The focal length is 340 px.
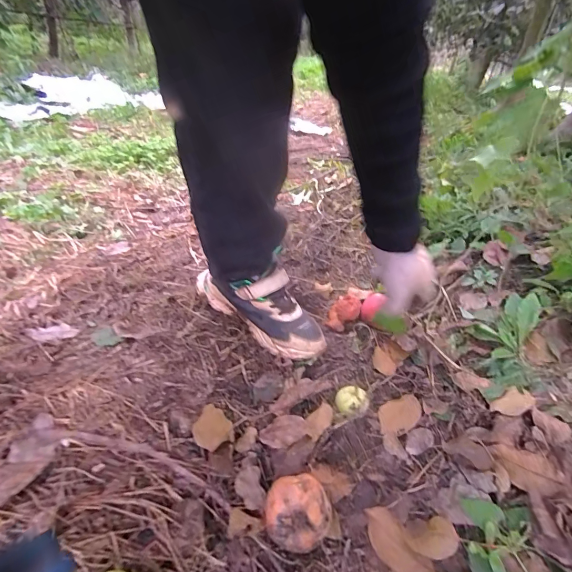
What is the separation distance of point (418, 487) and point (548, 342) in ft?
0.934

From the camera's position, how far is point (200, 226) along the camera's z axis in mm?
472

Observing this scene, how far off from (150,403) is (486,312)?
52.3 cm

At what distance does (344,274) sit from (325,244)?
0.125m

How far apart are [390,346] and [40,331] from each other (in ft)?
1.808

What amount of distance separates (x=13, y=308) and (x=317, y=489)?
1.903 feet

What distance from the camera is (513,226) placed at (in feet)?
2.551

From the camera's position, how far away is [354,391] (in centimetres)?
46.5

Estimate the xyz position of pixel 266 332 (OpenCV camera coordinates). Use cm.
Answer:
(-3.1, 7.4, 54.6)

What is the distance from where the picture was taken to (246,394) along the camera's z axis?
0.473 meters

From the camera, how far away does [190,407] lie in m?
0.446

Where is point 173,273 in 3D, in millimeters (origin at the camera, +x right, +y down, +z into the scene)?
(-224, -26, 687)

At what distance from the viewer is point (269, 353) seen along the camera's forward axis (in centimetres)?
53.0

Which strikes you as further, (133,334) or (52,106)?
(52,106)

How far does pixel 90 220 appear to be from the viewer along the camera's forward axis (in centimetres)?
86.3

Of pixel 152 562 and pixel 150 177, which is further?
pixel 150 177

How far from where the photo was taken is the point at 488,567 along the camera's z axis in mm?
285

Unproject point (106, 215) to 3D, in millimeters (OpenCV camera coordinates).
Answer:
(-473, -185, 908)

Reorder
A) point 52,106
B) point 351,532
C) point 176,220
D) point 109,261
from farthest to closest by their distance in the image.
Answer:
point 52,106
point 176,220
point 109,261
point 351,532

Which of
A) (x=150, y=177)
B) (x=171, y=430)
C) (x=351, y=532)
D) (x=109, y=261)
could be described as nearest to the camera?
(x=351, y=532)

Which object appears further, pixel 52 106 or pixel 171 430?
pixel 52 106

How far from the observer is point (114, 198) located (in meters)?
0.998

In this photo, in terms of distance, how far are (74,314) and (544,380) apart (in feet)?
2.339
